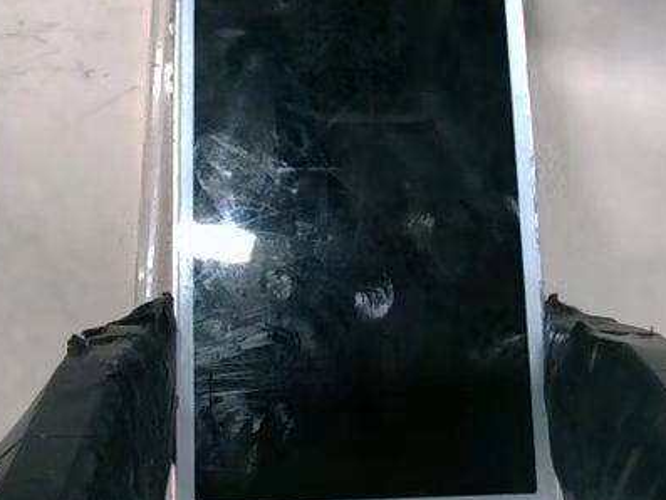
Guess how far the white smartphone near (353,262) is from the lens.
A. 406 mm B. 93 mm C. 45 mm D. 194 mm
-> B. 93 mm
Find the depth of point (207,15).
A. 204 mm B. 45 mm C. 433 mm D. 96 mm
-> D. 96 mm
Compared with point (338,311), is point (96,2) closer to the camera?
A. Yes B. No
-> B. No
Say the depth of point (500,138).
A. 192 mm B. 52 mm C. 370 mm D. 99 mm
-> D. 99 mm
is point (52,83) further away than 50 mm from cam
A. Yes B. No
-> A. Yes
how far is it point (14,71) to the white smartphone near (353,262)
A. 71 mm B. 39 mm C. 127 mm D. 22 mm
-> A. 71 mm
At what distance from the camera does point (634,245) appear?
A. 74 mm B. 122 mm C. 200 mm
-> B. 122 mm
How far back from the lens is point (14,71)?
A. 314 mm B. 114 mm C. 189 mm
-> B. 114 mm
